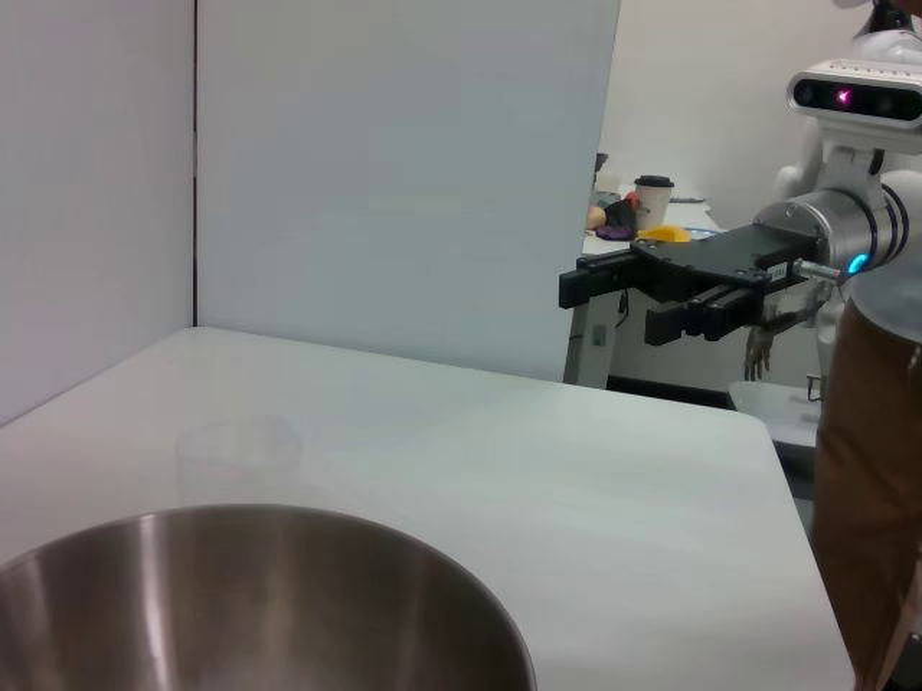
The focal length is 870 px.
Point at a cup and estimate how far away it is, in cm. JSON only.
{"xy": [654, 190], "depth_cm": 191.3}
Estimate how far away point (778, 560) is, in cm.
59.3
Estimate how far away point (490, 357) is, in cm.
90.0
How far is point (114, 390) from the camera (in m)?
0.758
